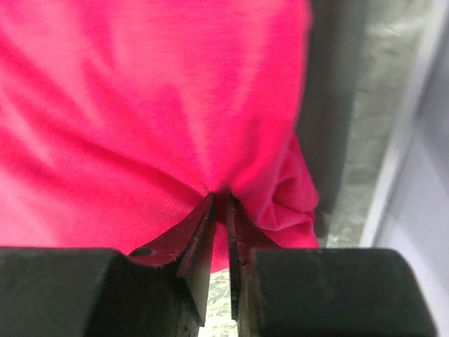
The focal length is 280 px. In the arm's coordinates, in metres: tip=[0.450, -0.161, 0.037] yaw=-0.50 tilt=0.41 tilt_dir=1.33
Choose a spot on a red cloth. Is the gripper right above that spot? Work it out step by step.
Red cloth: at (142, 105)
Where the gripper would land: (220, 201)
Offset right in the image ≈ -0.038 m
Offset up in the image ≈ 0.050 m
Image right, in the arm's axes = (cos(yaw), sin(yaw)) = (cos(-0.50), sin(-0.50)) = (0.878, -0.479)
Image up, in the arm's axes = (-sin(yaw), cos(yaw)) = (0.479, 0.878)
Move = offset right × image right + offset up × image up = -0.038 × (0.878, -0.479) + 0.050 × (0.479, 0.878) = (-0.009, 0.062) m
Goal = tip + move = (0.450, -0.161) + (-0.009, 0.062) = (0.441, -0.099) m
Distance to move = √((-0.009)² + 0.062²) = 0.063 m
Lined up (within 0.02 m)? 0.063 ≥ 0.02, so no
